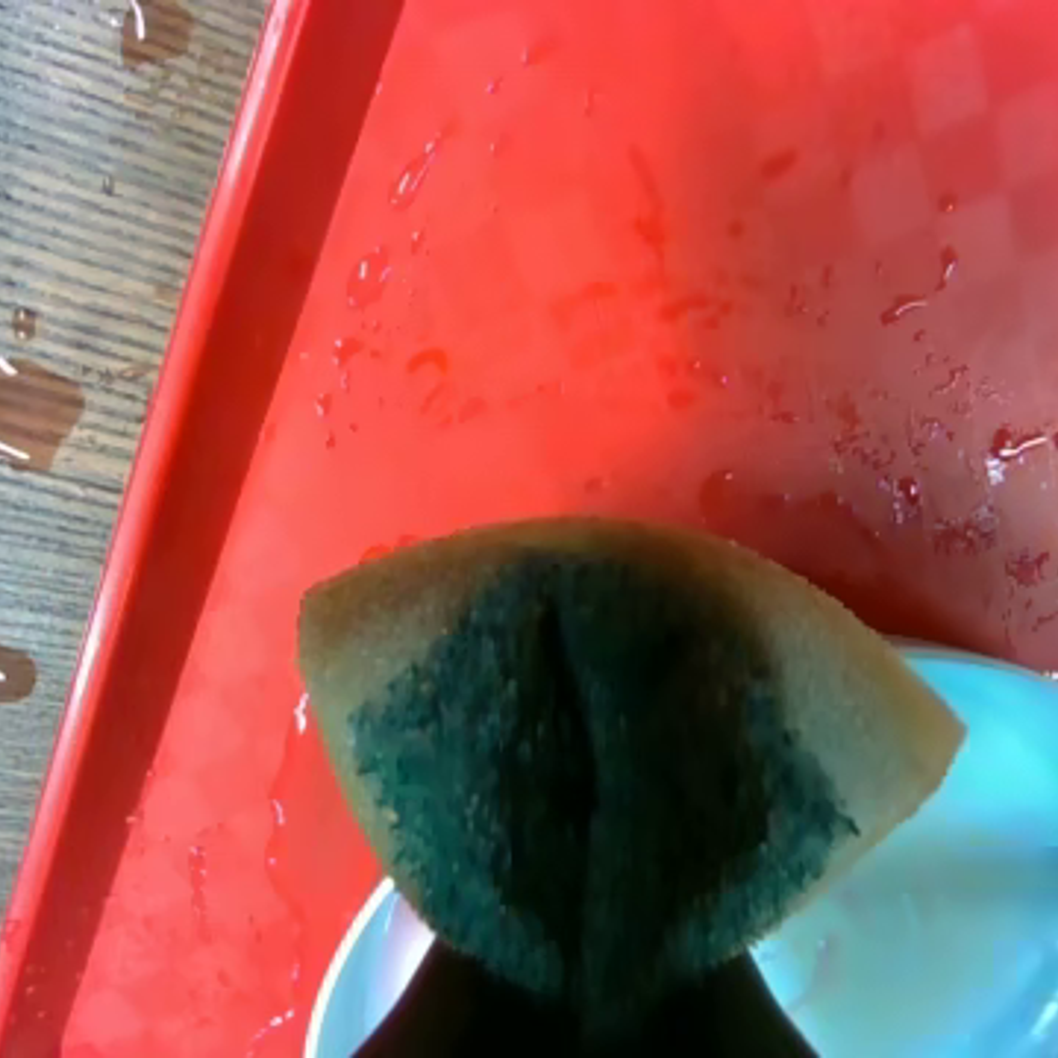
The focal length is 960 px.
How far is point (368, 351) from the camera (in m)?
0.142
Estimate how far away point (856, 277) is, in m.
0.151
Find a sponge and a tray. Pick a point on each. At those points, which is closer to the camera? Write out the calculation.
Sponge: at (636, 739), depth ≈ 7.3 cm
Tray: at (1000, 298), depth ≈ 15.7 cm
Depths: 7.3 < 15.7
Closer: sponge
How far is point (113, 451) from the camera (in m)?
0.144
